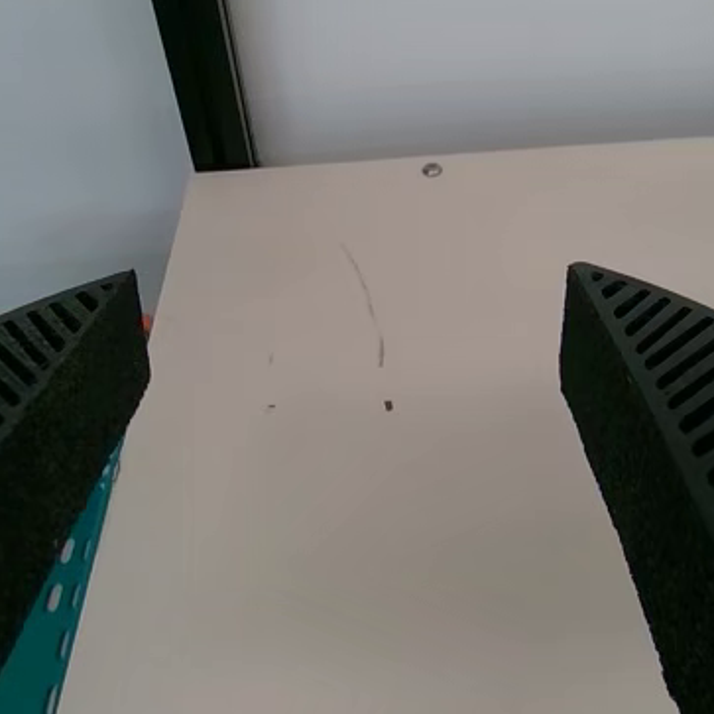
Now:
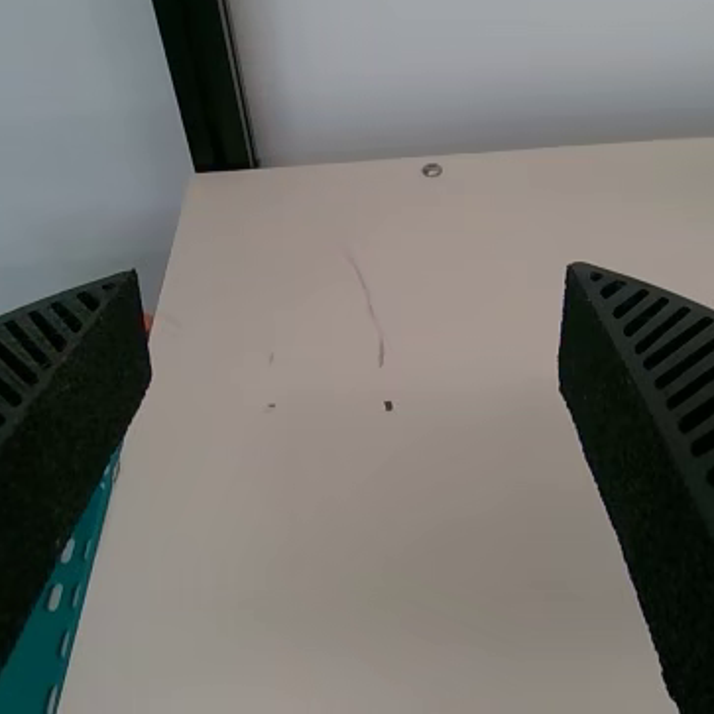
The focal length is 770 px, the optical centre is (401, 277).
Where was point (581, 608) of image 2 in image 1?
[581, 608]
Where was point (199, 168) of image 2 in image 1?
[199, 167]
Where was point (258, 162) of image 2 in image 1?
[258, 162]
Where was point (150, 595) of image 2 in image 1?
[150, 595]
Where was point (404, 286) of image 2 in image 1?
[404, 286]
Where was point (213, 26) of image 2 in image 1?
[213, 27]
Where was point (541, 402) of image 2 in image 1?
[543, 403]
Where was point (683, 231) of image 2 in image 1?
[682, 232]
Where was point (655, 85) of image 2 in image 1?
[655, 87]
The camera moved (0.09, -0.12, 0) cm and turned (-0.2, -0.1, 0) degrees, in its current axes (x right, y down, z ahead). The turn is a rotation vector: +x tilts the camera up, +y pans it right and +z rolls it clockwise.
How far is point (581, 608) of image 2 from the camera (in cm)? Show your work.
Same point in image 1: (581, 608)
Lens distortion: small
Corrected for the turn = (581, 608) rotated by (0.2, 0.1, 0) degrees = (582, 605)
Disparity in y = 605 - 608 = -3 px, too small to triangulate
Estimated depth: about 29.8 cm
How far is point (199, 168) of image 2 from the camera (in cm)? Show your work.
Same point in image 1: (199, 167)
Lens distortion: small
Corrected for the turn = (199, 167) rotated by (0.2, 0.1, 0) degrees = (200, 164)
Disparity in y = 164 - 168 = -4 px, too small to triangulate
Estimated depth: about 52.3 cm
